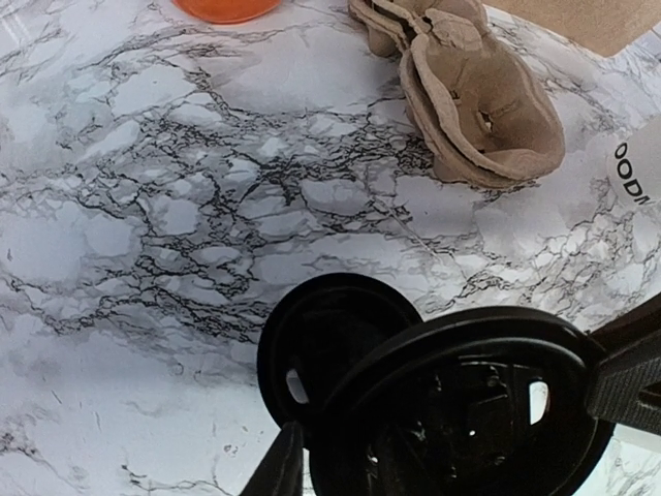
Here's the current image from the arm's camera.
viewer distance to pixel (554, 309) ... 0.22 m
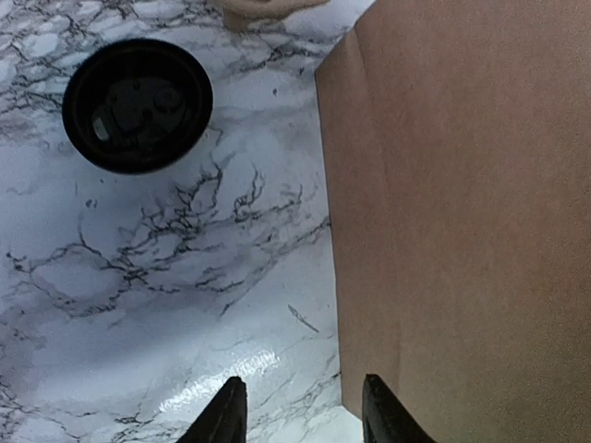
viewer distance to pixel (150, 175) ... 0.17 m
